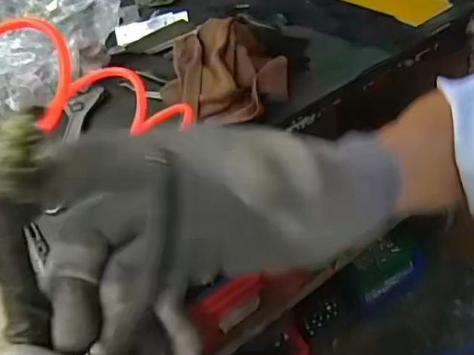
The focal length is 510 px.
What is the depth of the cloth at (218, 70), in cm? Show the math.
Opposite edges: (162, 88), (288, 88)
Real span ≈ 18.7 cm
Span in the image = 288 - 162 = 126 px
Distance = focal length * real span / span in the image = 510 * 18.7 / 126 = 75.7 cm
